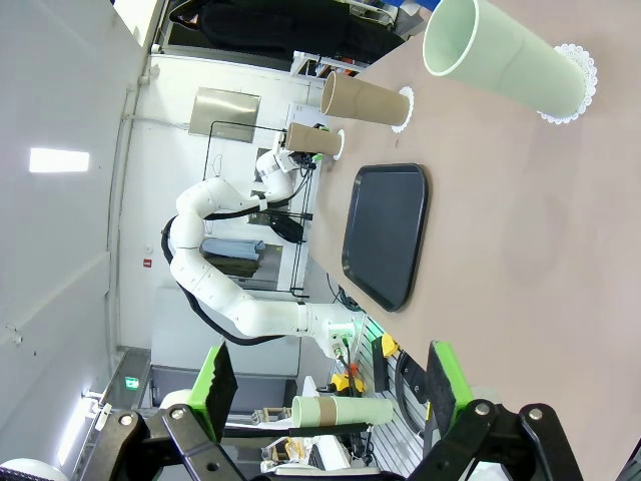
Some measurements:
Checking: how far is pixel (x=345, y=131) from my camera right now in metres? Roughly is fine. Just the number. Answer: 1.0
Say the depth of pixel (x=165, y=277). [metres] Roughly is fine. Just the number. Answer: 4.1
Distance of pixel (x=224, y=299) from the lens in metres? Roughly is fine. Just the number. Answer: 1.0
From this vantage point, how far off is pixel (x=88, y=21) in metres? Roughly is fine. Just the number. Answer: 1.9
Camera-to-pixel (x=328, y=65) range in metres? Roughly is fine. Just the number. Answer: 3.2
the depth at pixel (x=52, y=30) in metres? Roughly is fine. Just the number. Answer: 1.5
